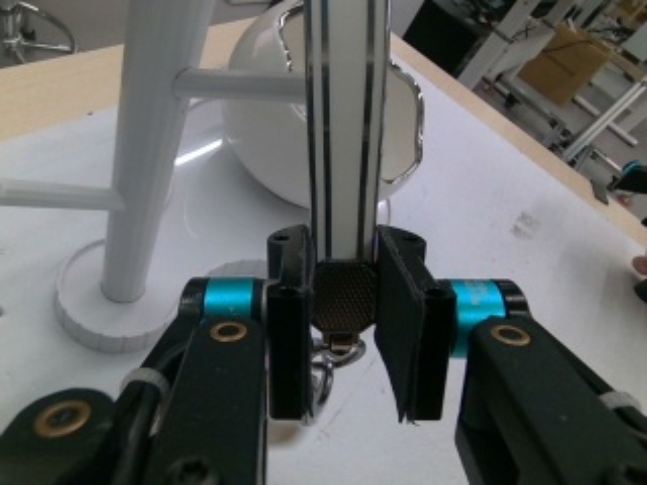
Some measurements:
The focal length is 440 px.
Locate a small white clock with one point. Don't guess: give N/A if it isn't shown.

N/A

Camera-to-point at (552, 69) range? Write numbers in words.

Three hundred nine centimetres.

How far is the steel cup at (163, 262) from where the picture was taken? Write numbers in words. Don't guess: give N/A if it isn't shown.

N/A

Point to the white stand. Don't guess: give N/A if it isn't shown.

(144, 152)

